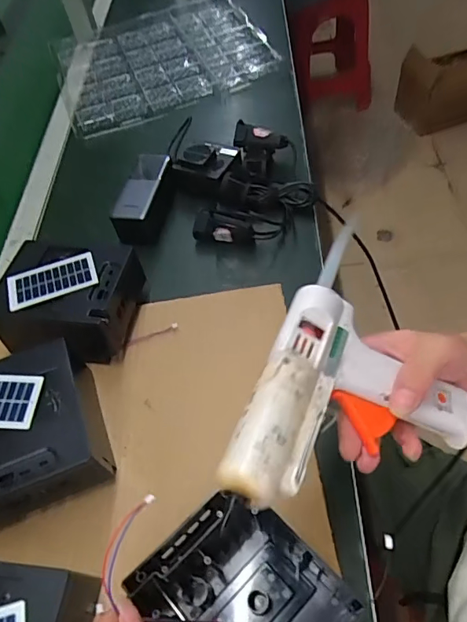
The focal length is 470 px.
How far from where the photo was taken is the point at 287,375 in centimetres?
30.3

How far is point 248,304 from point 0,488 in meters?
0.32

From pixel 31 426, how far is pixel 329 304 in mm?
286

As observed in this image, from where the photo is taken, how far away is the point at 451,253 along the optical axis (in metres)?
1.67

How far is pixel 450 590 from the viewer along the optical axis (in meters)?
0.49

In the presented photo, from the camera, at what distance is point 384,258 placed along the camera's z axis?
1.64 metres

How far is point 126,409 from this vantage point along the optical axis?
0.50 metres

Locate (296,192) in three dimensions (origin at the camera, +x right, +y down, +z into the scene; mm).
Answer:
(86, -161, 647)

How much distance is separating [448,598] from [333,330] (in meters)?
0.37

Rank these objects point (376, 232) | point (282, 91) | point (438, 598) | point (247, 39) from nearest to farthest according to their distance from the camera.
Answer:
point (438, 598)
point (282, 91)
point (247, 39)
point (376, 232)

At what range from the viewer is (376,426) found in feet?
1.07

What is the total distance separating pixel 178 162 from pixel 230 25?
51.8 centimetres

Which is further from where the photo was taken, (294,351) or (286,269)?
(286,269)

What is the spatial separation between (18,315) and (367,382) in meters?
0.36

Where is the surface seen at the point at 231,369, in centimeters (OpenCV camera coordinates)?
(-0.2, 6.7, 52.6)

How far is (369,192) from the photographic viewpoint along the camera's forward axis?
1.69 m

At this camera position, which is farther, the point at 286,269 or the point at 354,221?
the point at 354,221

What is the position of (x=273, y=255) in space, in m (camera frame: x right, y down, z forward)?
(0.053, -0.073, 0.623)

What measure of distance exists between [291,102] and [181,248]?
1.357 feet

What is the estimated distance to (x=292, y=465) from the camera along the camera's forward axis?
0.28m

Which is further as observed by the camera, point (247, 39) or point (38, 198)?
point (247, 39)

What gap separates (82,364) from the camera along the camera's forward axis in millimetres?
523

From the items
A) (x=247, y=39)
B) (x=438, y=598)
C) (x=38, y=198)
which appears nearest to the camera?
(x=438, y=598)
